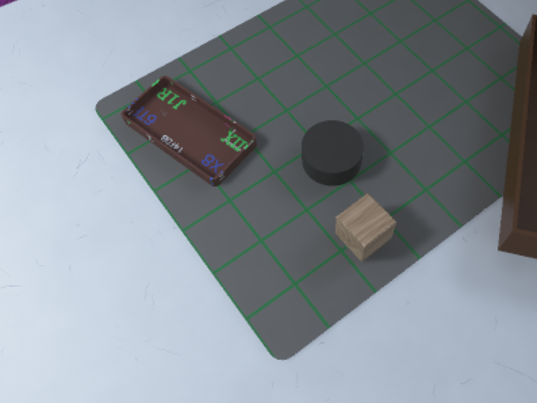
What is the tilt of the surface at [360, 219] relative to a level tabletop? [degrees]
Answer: 0
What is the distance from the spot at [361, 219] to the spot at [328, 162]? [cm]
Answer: 6.7
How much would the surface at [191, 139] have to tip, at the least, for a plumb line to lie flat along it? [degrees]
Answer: 90
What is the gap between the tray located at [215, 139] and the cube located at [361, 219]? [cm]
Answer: 11.1
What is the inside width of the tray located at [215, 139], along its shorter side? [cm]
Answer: 5.6
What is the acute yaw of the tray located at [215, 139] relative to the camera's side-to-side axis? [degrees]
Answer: 40
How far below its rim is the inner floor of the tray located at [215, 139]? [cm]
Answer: 1.1
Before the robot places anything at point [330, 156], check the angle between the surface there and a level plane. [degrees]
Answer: 0
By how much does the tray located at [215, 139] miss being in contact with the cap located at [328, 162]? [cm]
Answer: 4.4
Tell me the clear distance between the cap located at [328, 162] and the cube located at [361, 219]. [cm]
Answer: 3.2
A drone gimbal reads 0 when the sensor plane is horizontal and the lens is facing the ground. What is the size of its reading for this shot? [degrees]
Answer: 28
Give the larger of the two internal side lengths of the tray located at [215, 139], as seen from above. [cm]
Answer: 11.4
